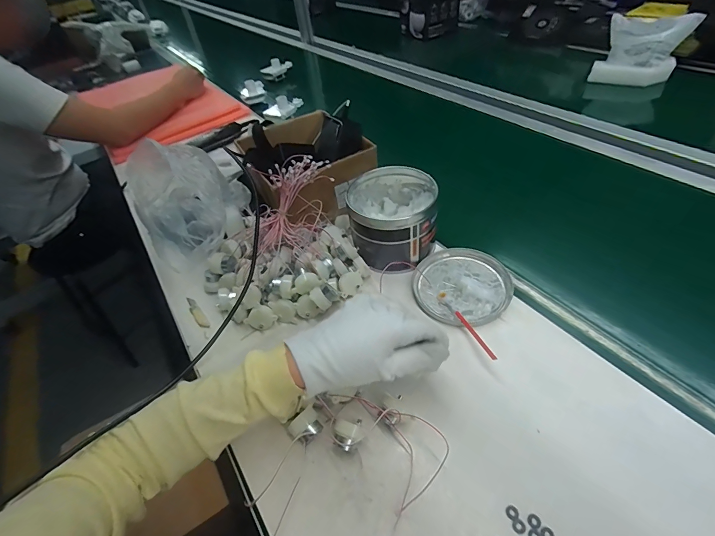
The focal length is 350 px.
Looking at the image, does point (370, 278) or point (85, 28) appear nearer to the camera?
point (370, 278)

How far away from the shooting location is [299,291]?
47.0 cm

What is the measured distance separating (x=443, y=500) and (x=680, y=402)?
0.865 ft

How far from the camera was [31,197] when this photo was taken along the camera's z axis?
0.920 metres

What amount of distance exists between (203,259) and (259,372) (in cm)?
26.6

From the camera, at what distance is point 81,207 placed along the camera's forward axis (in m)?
1.048

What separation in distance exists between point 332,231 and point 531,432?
0.367m

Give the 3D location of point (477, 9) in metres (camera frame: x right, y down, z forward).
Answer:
(0.473, -1.020, 1.387)

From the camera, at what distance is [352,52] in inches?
51.26

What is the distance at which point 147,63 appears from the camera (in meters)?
1.649

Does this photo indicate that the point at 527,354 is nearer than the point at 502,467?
No

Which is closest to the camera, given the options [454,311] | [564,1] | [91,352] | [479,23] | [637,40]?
[454,311]

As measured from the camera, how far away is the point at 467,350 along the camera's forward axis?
42.0cm

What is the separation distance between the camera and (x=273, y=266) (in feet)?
1.608

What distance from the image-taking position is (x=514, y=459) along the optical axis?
339mm

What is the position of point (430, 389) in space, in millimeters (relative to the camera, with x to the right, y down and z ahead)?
(80, 134, 387)

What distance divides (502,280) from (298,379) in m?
0.318

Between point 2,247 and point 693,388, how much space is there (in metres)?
2.396

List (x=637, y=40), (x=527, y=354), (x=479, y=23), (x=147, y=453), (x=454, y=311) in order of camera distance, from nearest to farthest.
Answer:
(x=147, y=453)
(x=527, y=354)
(x=454, y=311)
(x=637, y=40)
(x=479, y=23)

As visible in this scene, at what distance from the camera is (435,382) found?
1.286ft

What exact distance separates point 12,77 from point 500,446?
1.127 meters

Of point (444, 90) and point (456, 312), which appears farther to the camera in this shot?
point (444, 90)

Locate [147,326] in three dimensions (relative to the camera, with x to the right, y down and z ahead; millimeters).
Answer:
(-763, 214, 1280)
